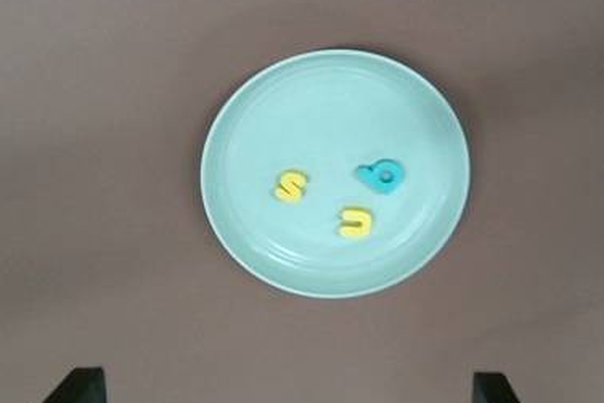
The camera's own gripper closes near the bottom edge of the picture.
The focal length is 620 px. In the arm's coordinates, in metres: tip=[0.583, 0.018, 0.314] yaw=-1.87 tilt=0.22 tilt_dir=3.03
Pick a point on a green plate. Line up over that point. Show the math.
Green plate: at (301, 103)
Where the gripper would land: (298, 103)
Offset right in the picture ≈ 0.002 m
Offset up in the picture ≈ 0.001 m
Picture right, in the arm's axes = (cos(yaw), sin(yaw)) = (cos(-1.87), sin(-1.87)) = (-0.295, -0.956)
Picture up, in the arm's axes = (-sin(yaw), cos(yaw)) = (0.956, -0.295)
Move = offset right * picture right + offset up * picture up = 0.002 * (-0.295, -0.956) + 0.001 * (0.956, -0.295) = (0.000, -0.002) m
Target = tip + move = (0.583, 0.018) + (0.000, -0.002) = (0.583, 0.016) m
Length of the move = sqrt(0.000^2 + (-0.002)^2) = 0.002 m
Lined up before moving (within 0.02 m)? 0.002 < 0.02, so yes
